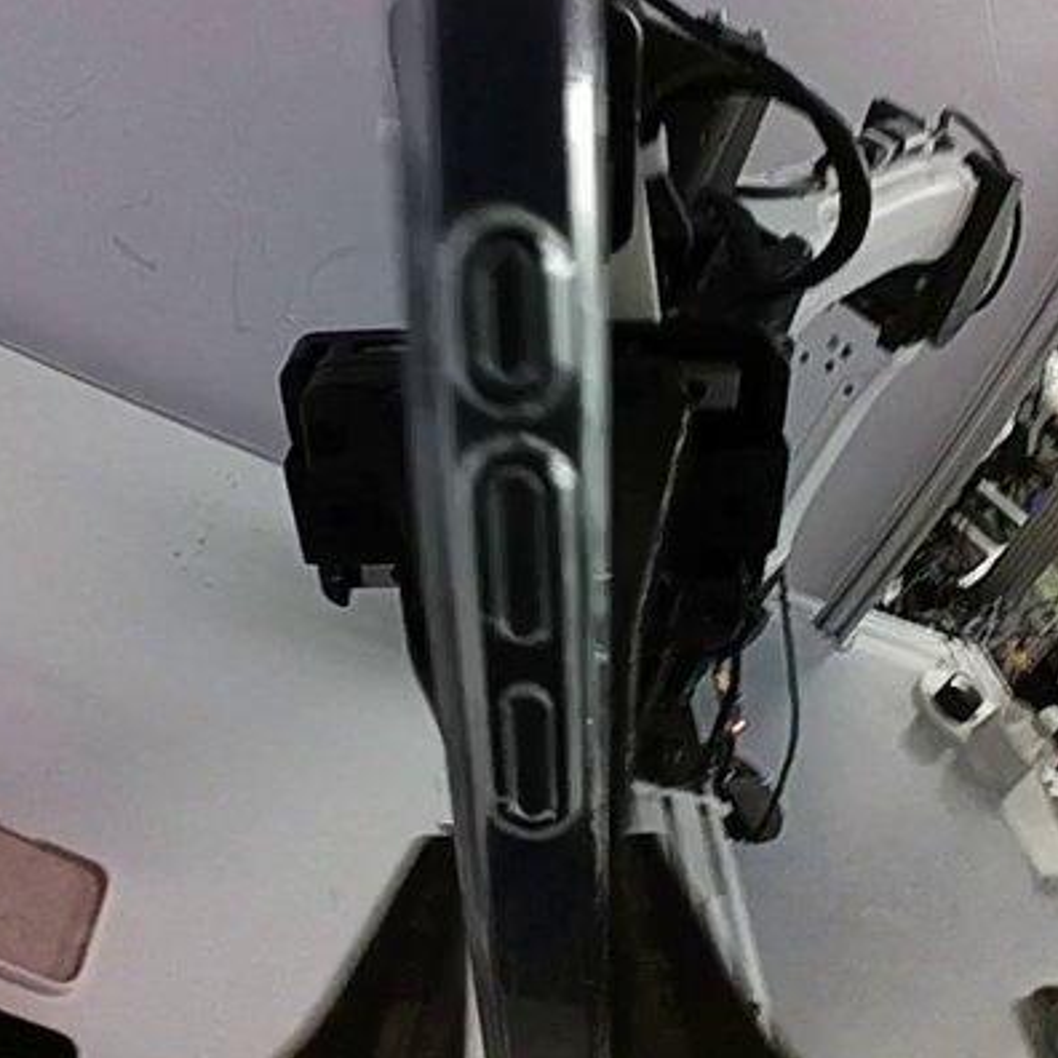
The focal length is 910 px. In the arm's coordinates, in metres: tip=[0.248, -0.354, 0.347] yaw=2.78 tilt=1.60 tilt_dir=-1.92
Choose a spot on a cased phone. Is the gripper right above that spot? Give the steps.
Cased phone: pixel (506, 452)
Spot straight below the gripper: below the picture
Gap right in the picture ≈ -0.024 m
Gap up in the picture ≈ -0.006 m (measured parallel to the ground, though from here the point appears above the landing spot)
Picture right, in the arm's axes = (cos(yaw), sin(yaw)) = (cos(2.78), sin(2.78)) = (-0.935, 0.354)
Picture up, in the arm's axes = (-sin(yaw), cos(yaw)) = (-0.354, -0.935)
Move = gap right × picture right + gap up × picture up = -0.024 × (-0.935, 0.354) + (-0.006) × (-0.354, -0.935) = (0.025, -0.003) m
Target = tip + move = (0.248, -0.354) + (0.025, -0.003) = (0.273, -0.357) m
Length of the move = √(0.025² + (-0.003)²) = 0.025 m
Lined up (within 0.02 m)? 0.025 ≥ 0.02, so no
